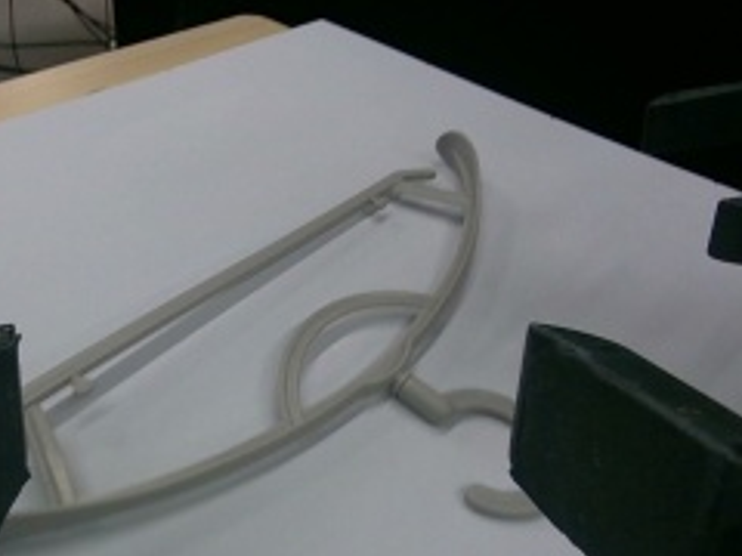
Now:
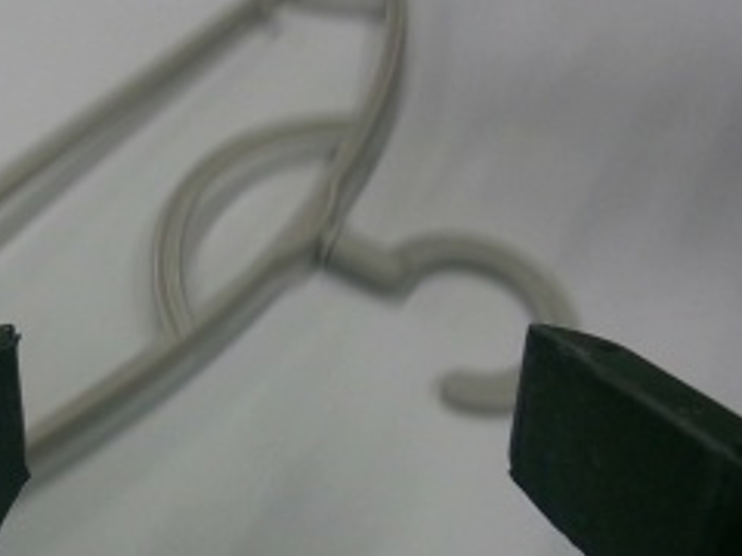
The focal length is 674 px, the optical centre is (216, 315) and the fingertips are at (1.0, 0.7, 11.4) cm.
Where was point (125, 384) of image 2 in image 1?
[246, 454]
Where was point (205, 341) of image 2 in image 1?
[307, 433]
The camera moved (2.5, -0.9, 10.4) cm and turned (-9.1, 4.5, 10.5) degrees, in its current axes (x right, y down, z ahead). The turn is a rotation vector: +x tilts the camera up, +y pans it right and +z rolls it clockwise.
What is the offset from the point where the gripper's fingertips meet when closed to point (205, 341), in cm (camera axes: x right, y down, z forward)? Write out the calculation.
In image 1: (307, 433)
Lens distortion: small
With the camera's turn undone = (307, 433) rotated by (9.1, -4.5, -10.5) degrees = (263, 311)
Parallax in x = 263 - 205 = 58 px
Pixels from centre = 263 - 216 = 47 px
Depth = (focal length * move right - pixels from centre * move ahead) / parallax = (674 * 2.5 - 47 * 10.4) / 58 = (1685 - 488.8) / 58 = 1196.2 / 58 = 20.6 cm
Right of the camera = (x - centre x) * depth / focal length = (205 - 216) * 20.6 / 674 = -0.3 cm
Down from the camera = (y - centre y) * depth / focal length = (341 - 315) * 20.6 / 674 = 0.8 cm
Offset = (right, down, depth) - fingertips = (-0.3, 0.8, 20.6) - (1.0, 0.7, 11.4) = (-1.3, 0.1, 9.2) cm
Between the fingers? no
